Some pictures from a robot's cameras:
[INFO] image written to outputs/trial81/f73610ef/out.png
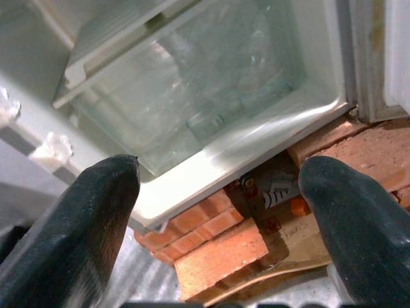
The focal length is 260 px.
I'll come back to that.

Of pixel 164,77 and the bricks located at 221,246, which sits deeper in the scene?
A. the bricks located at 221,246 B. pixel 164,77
A
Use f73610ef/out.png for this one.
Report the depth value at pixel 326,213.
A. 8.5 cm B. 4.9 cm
A
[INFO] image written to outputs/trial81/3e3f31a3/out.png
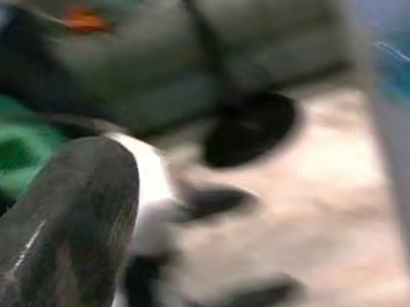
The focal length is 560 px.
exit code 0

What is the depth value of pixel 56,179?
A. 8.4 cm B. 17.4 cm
A
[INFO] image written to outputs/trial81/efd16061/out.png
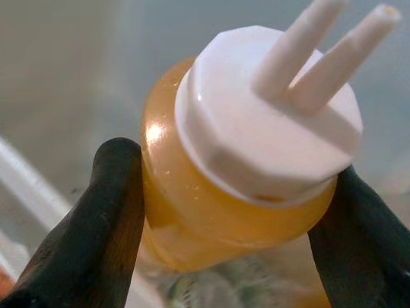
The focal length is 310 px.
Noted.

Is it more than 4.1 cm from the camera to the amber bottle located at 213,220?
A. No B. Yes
B
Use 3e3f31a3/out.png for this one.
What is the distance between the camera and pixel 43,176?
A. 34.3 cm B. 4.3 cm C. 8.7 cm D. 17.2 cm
C
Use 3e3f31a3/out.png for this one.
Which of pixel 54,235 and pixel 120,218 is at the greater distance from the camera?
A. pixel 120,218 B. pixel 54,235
A
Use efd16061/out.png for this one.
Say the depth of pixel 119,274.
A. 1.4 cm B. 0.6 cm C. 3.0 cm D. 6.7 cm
D
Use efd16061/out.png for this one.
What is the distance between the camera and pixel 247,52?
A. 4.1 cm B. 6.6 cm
B
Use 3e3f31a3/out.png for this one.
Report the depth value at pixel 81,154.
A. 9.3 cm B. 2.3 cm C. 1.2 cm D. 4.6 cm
A
